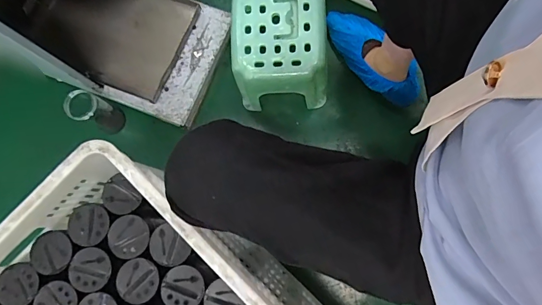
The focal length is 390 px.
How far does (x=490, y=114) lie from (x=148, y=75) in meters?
0.762

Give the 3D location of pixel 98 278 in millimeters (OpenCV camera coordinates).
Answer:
(-242, 177, 574)

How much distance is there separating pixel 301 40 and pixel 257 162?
408 mm

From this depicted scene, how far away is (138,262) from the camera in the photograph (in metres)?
0.574

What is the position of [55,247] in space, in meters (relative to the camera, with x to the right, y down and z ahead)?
(-0.311, 0.137, 0.591)

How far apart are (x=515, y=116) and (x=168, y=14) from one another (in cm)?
80.0

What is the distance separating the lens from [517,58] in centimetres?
27.7

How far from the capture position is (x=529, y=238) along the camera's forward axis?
0.691 feet

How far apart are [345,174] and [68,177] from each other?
377 mm

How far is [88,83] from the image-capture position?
0.833 meters

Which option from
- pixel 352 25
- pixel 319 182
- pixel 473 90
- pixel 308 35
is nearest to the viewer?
pixel 473 90

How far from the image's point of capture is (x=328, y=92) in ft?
2.919

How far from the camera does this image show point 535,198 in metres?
0.201

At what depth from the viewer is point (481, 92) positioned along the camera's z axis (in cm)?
31.5

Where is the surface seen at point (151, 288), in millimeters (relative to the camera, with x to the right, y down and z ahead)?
(-167, 192, 569)

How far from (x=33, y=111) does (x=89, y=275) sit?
0.593 m

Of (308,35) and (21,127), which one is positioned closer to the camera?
(308,35)

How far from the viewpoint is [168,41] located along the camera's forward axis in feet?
2.909

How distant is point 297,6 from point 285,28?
50mm

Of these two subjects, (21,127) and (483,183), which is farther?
(21,127)

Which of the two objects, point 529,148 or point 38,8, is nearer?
point 529,148

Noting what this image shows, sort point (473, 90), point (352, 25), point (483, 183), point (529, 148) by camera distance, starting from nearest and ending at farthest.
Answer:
point (529, 148) → point (483, 183) → point (473, 90) → point (352, 25)

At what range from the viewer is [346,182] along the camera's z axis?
1.522 ft
